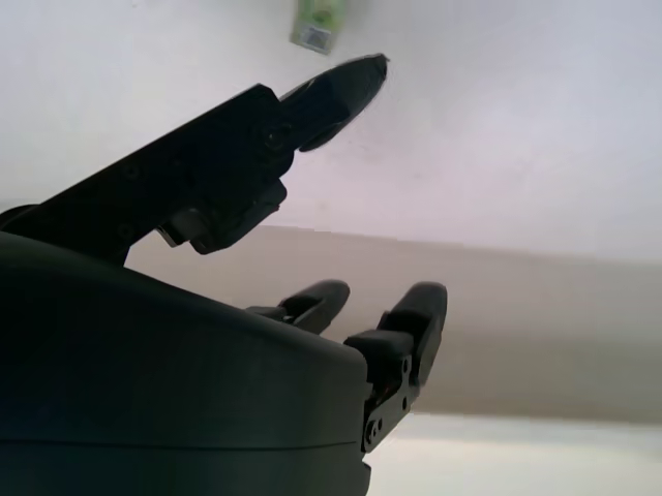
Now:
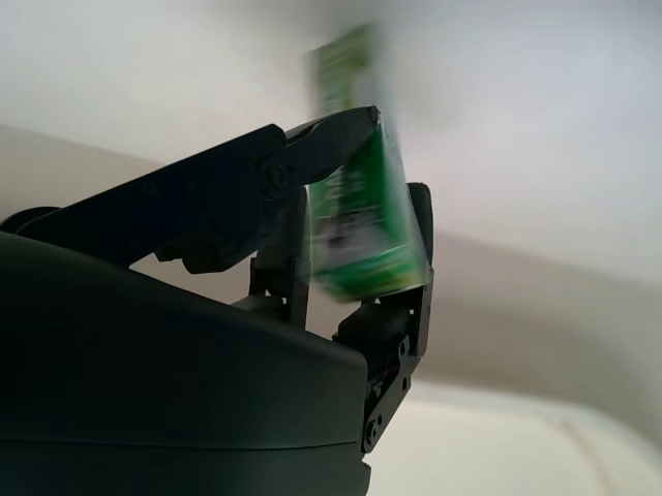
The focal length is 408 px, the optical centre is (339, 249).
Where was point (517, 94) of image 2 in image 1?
[549, 24]
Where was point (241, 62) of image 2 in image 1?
[310, 64]
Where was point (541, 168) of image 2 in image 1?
[588, 102]
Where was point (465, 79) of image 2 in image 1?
[501, 24]
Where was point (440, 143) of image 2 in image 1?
[488, 99]
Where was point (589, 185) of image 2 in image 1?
[639, 109]
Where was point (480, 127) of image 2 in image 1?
[522, 70]
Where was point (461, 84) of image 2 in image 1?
[498, 30]
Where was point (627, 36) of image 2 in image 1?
out of view
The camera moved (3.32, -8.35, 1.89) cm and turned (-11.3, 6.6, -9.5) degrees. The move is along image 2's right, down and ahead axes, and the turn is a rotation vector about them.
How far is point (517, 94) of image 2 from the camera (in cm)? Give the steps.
Same point in image 1: (549, 24)
Lens distortion: small
Corrected for the turn = (549, 24) rotated by (11.3, -6.6, 9.5) degrees = (558, -37)
Shift in y = -37 - 94 = -131 px
Pixels from centre = -37 - 249 = -286 px
Depth = (focal length · move down - pixels from centre · move ahead) / shift = (408 · (-8.35) - (-286) · 1.89) / (-131) = (-3406.8 - (-540.54)) / (-131) = -2866.26 / (-131) = 21.9 cm
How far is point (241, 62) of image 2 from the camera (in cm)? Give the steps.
Same point in image 1: (310, 64)
Lens distortion: small
Corrected for the turn = (310, 64) rotated by (11.3, -6.6, 9.5) degrees = (298, -54)
Shift in y = -54 - 62 = -116 px
Pixels from centre = -54 - 249 = -303 px
Depth = (focal length · move down - pixels from centre · move ahead) / shift = (408 · (-8.35) - (-303) · 1.89) / (-116) = (-3406.8 - (-572.67)) / (-116) = -2834.13 / (-116) = 24.4 cm
